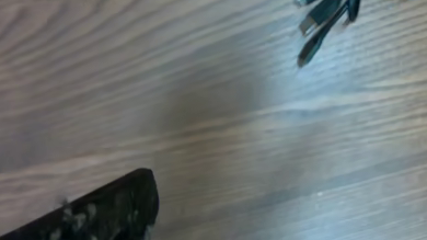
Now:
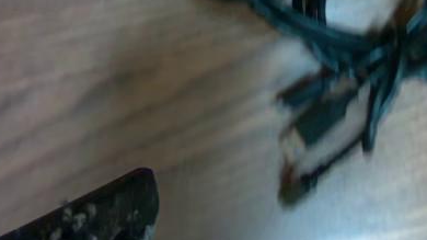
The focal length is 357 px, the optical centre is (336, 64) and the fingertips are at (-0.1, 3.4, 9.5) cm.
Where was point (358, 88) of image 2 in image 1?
out of view
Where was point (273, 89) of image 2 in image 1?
out of view
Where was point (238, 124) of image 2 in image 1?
[275, 13]
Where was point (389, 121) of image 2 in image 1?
[366, 19]
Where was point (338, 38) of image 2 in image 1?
out of view
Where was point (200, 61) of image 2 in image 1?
out of view
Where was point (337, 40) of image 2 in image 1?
out of view
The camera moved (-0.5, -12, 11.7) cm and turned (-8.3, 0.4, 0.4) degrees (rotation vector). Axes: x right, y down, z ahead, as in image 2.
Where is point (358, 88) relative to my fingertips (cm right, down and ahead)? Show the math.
Same point in image 1: out of view, so can't triangulate
Depth ≈ 17.4 cm
Right of the camera = (x - centre x) * depth / focal length = (358 - 336) * 17.4 / 357 = 1.1 cm
Down from the camera = (y - centre y) * depth / focal length = (88 - 64) * 17.4 / 357 = 1.2 cm
From the fingertips = (right, down, depth) - fingertips = (1.1, 1.2, 17.4) - (-0.1, 3.4, 9.5) = (1.2, -2.2, 7.9) cm
Between the fingers? no
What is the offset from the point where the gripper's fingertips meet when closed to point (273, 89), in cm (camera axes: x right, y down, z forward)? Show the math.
Same point in image 1: out of view, so can't triangulate
Depth ≈ 18.6 cm
Right of the camera = (x - centre x) * depth / focal length = (273 - 336) * 18.6 / 357 = -3.3 cm
Down from the camera = (y - centre y) * depth / focal length = (89 - 64) * 18.6 / 357 = 1.3 cm
From the fingertips = (right, down, depth) - fingertips = (-3.3, 1.3, 18.6) - (-0.1, 3.4, 9.5) = (-3.2, -2.1, 9.1) cm
Between the fingers? no
